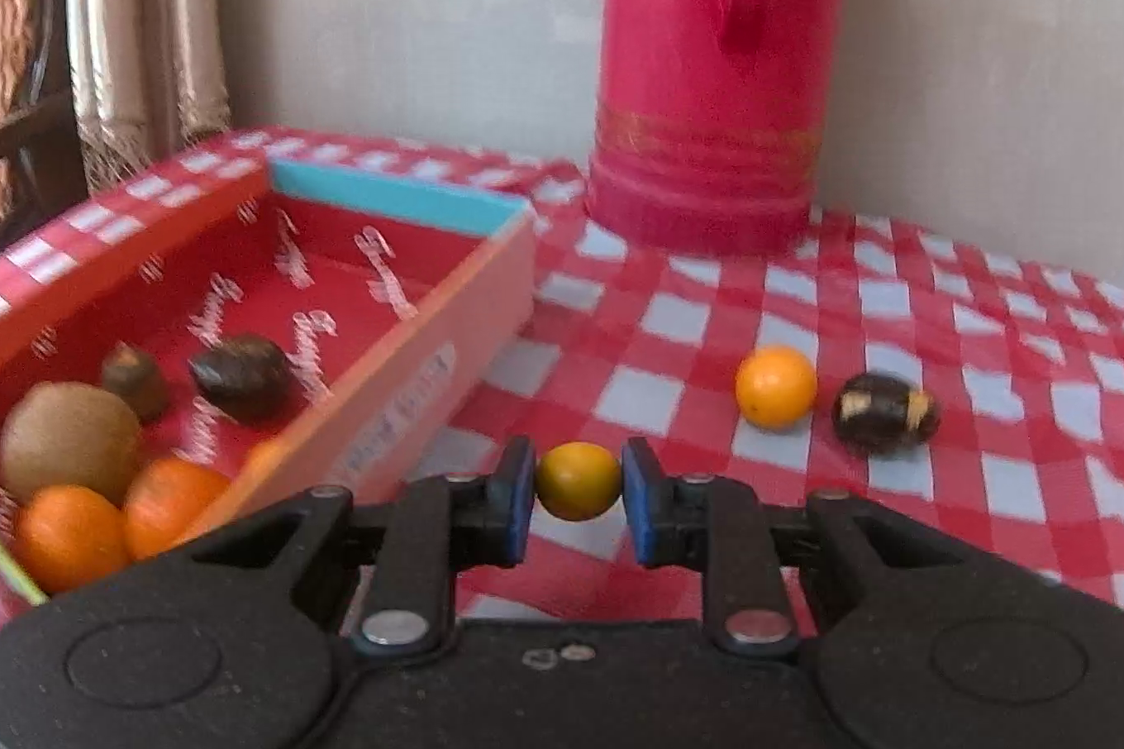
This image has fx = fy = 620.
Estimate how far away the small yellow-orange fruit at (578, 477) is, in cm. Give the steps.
True size ≈ 1.7 cm
Endpoints: (578, 441), (578, 522)
Size in pixels = 522 − 441 = 81 px
Depth = focal length × true size ÷ size in pixels = 620 × 1.7 ÷ 81 = 13.0 cm
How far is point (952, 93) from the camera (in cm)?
38.5
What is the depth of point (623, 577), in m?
0.177
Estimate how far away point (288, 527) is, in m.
0.079
